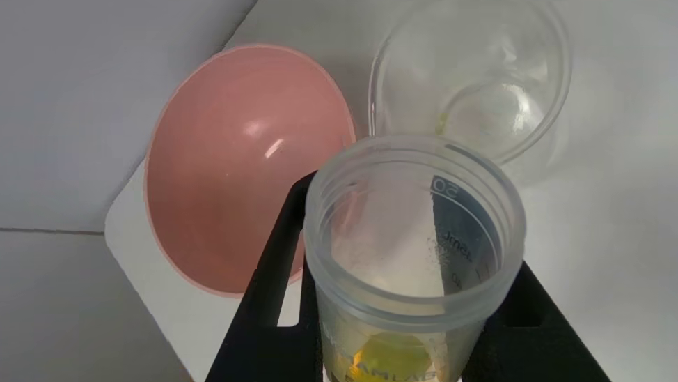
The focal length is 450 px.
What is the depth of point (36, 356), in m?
0.52
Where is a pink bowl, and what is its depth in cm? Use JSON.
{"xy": [254, 125], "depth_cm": 32.7}
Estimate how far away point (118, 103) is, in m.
0.35
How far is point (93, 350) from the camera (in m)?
0.60
